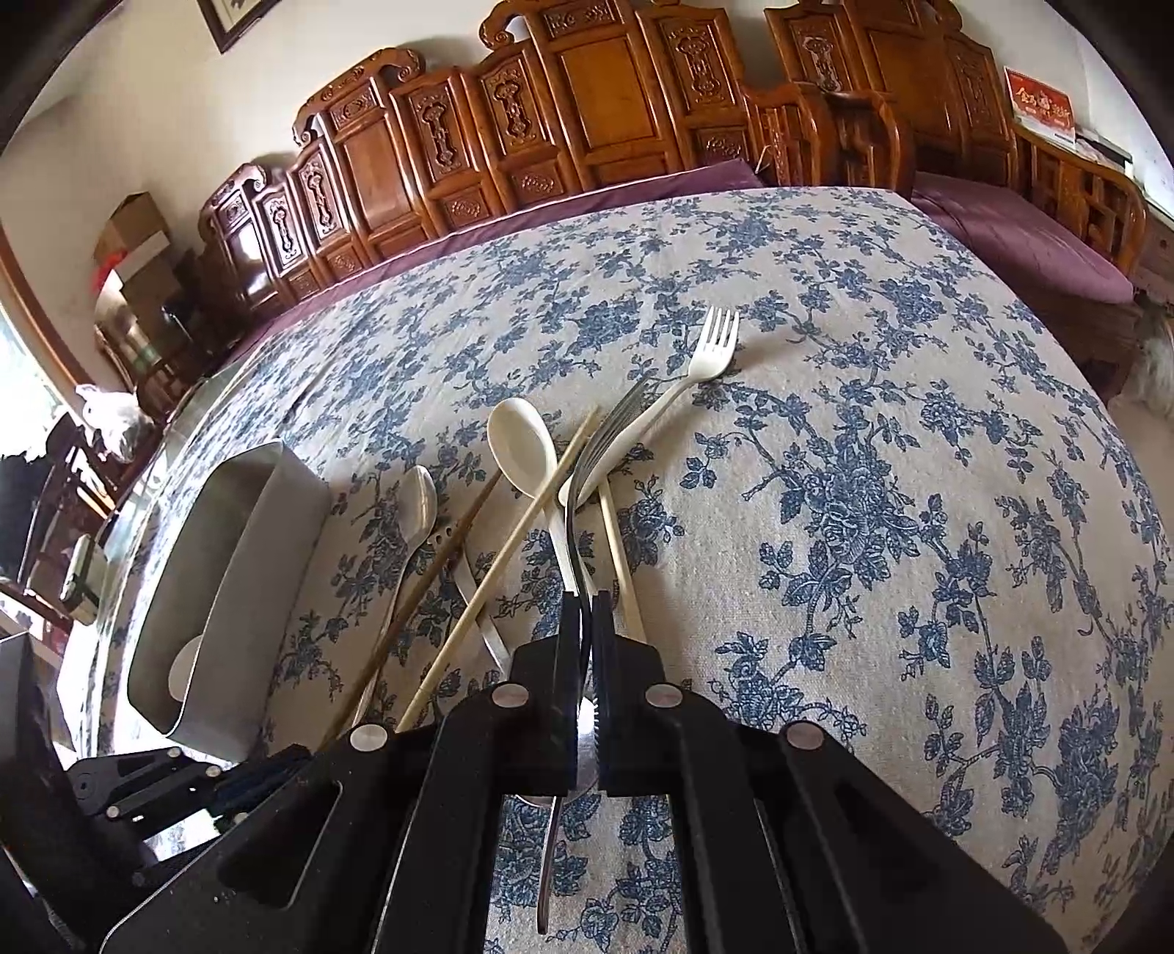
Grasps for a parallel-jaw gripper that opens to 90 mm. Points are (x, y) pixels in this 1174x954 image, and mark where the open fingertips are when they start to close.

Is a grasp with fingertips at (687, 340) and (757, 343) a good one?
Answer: Yes

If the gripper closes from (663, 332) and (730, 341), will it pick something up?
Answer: No

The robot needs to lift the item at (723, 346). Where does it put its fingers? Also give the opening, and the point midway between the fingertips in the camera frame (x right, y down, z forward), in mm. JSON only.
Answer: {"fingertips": [[687, 340], [757, 343]], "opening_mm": 45, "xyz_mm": [85, -94, 258]}

